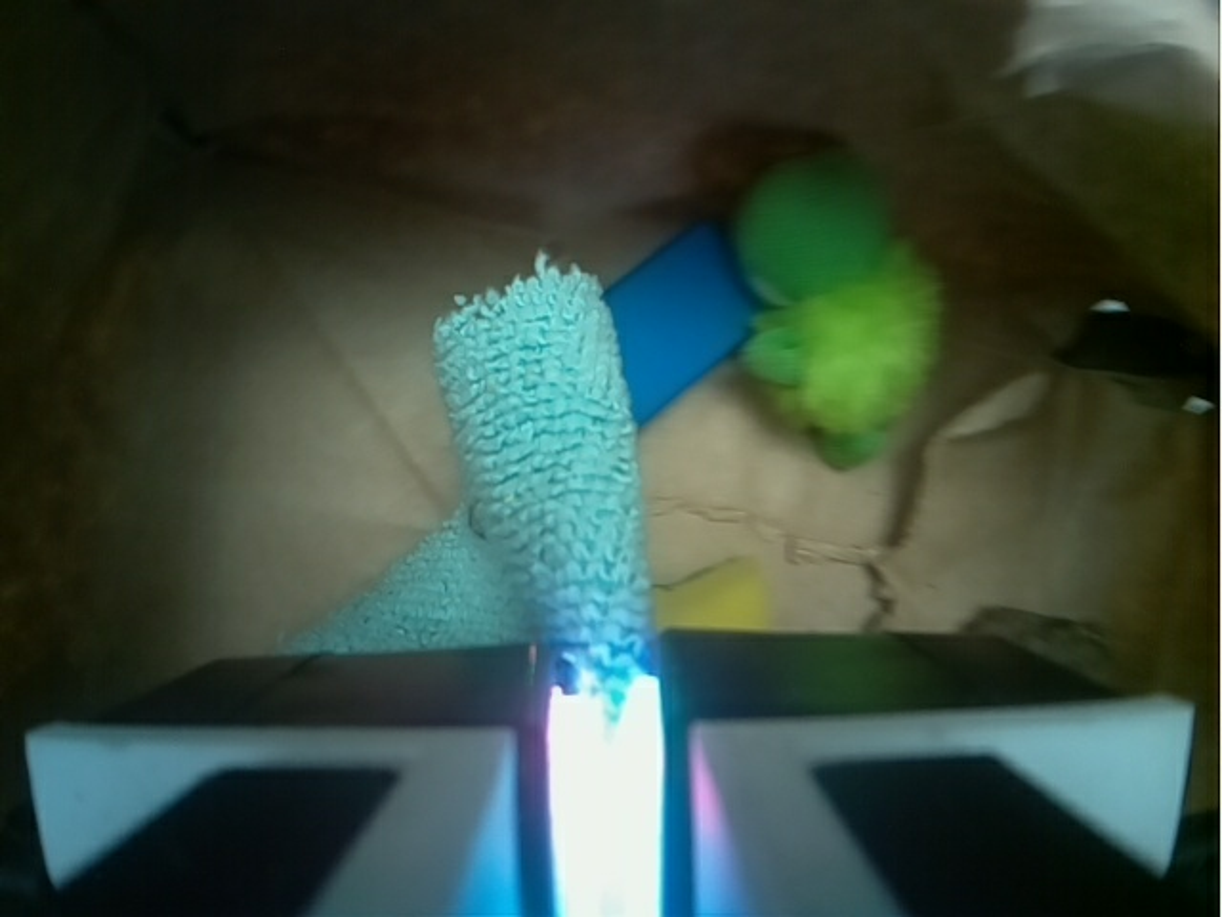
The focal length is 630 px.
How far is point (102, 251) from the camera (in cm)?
12.3
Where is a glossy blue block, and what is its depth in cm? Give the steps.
Pixel: (678, 316)
Endpoints: (638, 267), (712, 367)
Apparent size = √((712 − 638)² + (367 − 267)²) = 124 px
Real size ≈ 2.9 cm
Distance = focal length × real size / apparent size = 630 × 2.9 / 124 = 14.7 cm
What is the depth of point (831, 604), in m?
0.164
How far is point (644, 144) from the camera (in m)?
0.139
